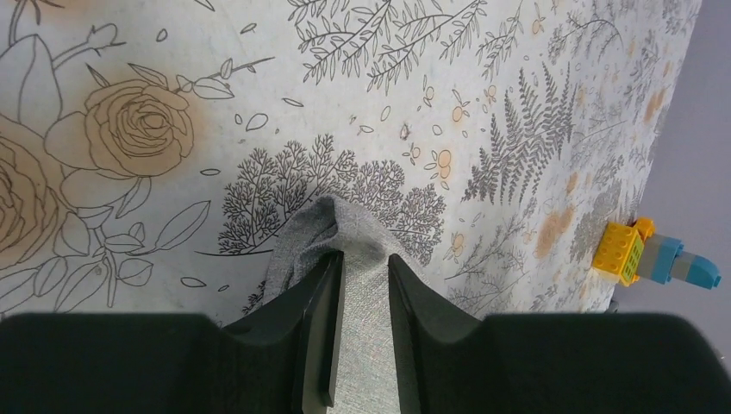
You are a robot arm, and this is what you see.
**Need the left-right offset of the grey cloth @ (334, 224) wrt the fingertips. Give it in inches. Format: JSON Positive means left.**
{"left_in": 0.4}

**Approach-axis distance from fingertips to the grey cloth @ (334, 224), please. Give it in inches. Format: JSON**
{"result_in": 0.4}

